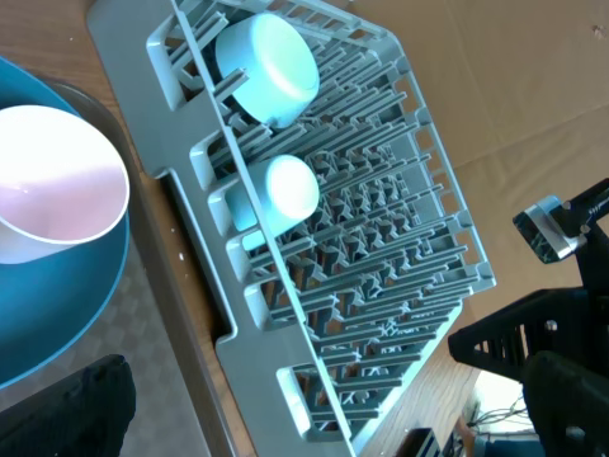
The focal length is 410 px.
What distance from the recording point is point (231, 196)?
13.00 inches

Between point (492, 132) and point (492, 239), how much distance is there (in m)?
0.204

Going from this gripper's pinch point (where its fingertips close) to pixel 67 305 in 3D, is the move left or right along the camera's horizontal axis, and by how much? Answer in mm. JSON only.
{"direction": "left", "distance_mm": 149}

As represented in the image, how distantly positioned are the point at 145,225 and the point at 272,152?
0.493 ft

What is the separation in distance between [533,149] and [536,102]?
8.0 centimetres

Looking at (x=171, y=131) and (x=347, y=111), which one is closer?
(x=171, y=131)

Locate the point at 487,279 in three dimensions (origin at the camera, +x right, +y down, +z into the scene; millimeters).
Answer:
(311, 87, 683)

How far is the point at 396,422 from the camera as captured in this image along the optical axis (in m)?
0.528

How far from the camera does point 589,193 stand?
0.840ft

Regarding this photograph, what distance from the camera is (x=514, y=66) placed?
0.682 meters

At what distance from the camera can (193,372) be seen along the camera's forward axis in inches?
12.95

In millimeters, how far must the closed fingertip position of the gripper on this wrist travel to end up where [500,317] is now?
210

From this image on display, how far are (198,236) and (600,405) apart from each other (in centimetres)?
31.0

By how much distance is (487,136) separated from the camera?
0.736 metres

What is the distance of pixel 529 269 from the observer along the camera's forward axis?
0.762m

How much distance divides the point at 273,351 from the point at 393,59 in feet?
1.857

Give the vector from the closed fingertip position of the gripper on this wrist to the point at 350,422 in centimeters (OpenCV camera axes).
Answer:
(4.6, 17.3, 34.2)

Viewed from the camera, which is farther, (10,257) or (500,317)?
(500,317)

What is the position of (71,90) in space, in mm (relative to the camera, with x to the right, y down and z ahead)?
(-177, -105, 321)

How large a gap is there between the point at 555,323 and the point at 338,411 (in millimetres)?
164

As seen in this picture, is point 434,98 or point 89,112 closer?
point 89,112

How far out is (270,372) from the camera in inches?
13.09

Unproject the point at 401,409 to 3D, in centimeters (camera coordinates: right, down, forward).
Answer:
(13.1, 24.3, 54.5)

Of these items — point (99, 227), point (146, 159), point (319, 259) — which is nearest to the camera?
point (99, 227)

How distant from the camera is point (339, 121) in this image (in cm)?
61.1

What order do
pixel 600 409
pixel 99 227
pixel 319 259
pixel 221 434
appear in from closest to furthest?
1. pixel 600 409
2. pixel 99 227
3. pixel 221 434
4. pixel 319 259

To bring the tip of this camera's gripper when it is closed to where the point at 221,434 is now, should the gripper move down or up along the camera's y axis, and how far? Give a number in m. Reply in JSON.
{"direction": "down", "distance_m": 0.129}
